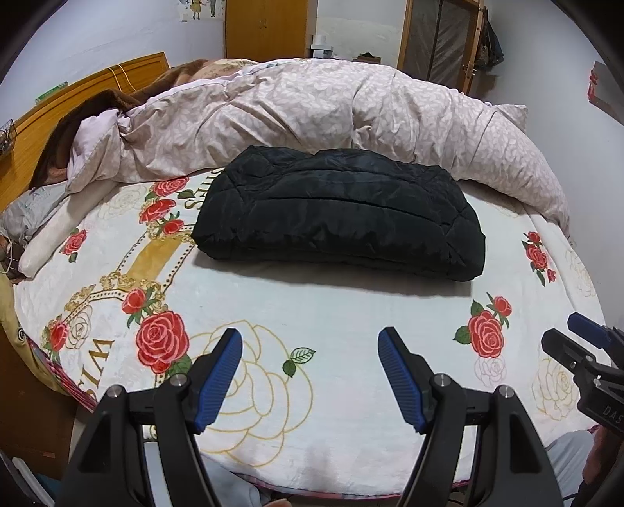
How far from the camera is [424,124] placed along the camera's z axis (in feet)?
1.720

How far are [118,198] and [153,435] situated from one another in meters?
0.624

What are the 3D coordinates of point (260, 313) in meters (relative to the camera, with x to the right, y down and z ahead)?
(-0.073, 0.084, 0.329)

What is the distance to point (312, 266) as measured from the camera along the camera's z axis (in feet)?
1.279

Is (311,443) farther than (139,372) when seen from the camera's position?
No

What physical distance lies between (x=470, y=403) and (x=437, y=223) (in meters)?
0.330

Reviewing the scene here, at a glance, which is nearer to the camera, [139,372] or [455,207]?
[139,372]

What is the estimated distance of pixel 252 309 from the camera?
33.2cm

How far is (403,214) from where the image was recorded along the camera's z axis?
1.103ft

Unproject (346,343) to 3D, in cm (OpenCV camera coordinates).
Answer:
(4.7, 12.0, 30.6)

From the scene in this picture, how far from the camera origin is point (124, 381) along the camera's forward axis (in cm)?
22.6

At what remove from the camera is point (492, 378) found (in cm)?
26.2

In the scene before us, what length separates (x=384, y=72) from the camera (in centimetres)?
58.5

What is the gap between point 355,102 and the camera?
527 millimetres

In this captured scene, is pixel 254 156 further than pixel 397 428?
Yes

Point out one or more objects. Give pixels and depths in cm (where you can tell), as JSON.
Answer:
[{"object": "wooden headboard", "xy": [78, 90]}, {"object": "black quilted jacket", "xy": [335, 218], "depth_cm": 33.0}, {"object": "rose-patterned blanket", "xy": [312, 312], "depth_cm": 33.6}, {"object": "bunched pink duvet", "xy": [312, 113], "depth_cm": 52.7}]

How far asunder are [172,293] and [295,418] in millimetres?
263

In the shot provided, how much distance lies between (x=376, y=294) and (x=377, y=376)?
12.9cm
